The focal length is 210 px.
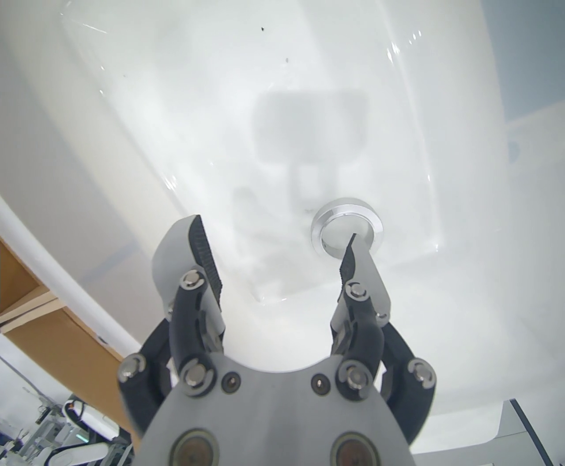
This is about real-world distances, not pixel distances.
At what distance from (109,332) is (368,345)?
11.7 centimetres

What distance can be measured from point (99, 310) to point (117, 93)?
0.14 metres

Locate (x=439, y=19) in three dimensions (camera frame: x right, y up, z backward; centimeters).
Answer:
(8.6, 11.4, -9.7)

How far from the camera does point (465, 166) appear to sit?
0.421 ft

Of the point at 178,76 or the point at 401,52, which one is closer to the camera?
the point at 401,52

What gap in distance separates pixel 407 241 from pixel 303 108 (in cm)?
12.1

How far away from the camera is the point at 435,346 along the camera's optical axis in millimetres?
203

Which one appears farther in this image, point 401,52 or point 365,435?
point 401,52

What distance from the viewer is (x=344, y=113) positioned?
0.13 m

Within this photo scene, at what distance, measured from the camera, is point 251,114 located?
13.3 centimetres

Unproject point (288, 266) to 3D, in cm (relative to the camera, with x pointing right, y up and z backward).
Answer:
(1.1, -2.7, -18.4)

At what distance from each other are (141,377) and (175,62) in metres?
0.17

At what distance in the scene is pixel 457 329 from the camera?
0.620ft

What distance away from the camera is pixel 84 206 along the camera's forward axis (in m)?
0.16

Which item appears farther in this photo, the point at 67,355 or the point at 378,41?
the point at 67,355

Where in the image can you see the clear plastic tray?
(220,110)

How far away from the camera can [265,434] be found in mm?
49

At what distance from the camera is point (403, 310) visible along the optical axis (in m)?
0.19
